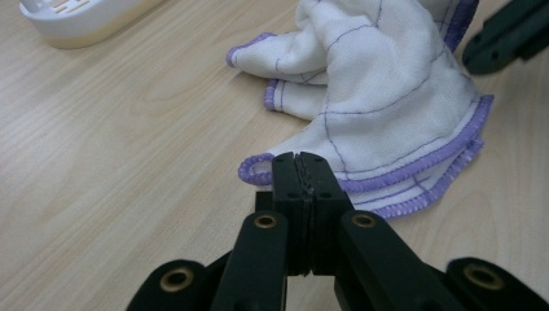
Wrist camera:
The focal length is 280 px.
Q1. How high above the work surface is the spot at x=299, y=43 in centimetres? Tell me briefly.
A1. The spot at x=299, y=43 is 3.2 cm above the work surface.

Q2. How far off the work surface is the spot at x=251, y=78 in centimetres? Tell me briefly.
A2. Relative to the work surface, the height of the spot at x=251, y=78 is 0.0 cm.

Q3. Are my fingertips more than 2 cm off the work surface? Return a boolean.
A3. true

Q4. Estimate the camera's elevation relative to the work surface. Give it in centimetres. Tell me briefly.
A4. The camera is 13.5 cm above the work surface.

